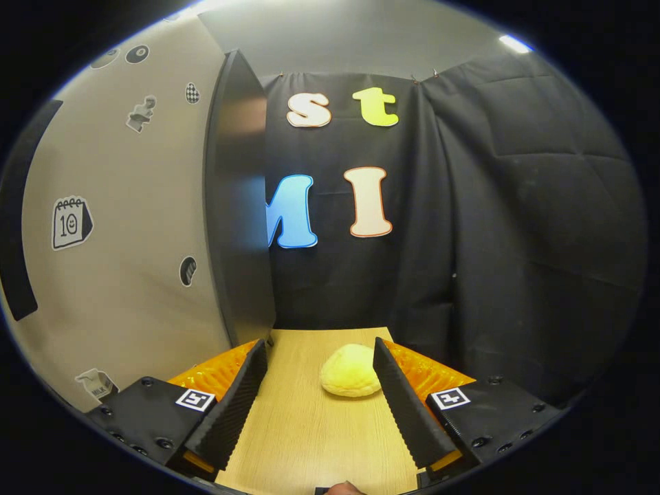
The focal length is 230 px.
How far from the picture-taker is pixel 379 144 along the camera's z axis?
82.5 cm

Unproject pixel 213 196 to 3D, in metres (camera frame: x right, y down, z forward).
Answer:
(-0.183, -0.093, 0.306)

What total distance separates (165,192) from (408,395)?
1.043 ft

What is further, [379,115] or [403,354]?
[379,115]

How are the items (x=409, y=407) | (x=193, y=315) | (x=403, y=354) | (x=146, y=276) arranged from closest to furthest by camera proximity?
(x=409, y=407), (x=403, y=354), (x=146, y=276), (x=193, y=315)

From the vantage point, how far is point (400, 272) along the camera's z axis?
0.846m

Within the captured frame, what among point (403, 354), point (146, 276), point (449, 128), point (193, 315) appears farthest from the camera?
point (449, 128)

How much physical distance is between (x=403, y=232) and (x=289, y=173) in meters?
0.518

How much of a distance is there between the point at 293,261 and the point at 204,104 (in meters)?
0.657

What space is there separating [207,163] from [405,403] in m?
0.397

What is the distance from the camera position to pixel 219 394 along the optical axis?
2.70 inches

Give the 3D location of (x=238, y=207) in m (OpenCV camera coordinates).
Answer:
(-0.184, -0.092, 0.411)

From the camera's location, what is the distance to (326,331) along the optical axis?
753 mm

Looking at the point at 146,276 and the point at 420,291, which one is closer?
the point at 146,276

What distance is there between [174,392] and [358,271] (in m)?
0.802

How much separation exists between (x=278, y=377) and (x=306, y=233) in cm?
55.0

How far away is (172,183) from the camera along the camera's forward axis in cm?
22.5

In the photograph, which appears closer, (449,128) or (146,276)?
(146,276)

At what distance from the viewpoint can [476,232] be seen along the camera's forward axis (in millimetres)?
653

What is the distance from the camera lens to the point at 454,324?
2.317 feet

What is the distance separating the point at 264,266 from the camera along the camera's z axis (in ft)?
1.892

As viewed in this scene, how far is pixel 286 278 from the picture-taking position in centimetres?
81.4

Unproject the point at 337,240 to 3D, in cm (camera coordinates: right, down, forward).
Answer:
(3.0, -2.8, 82.2)
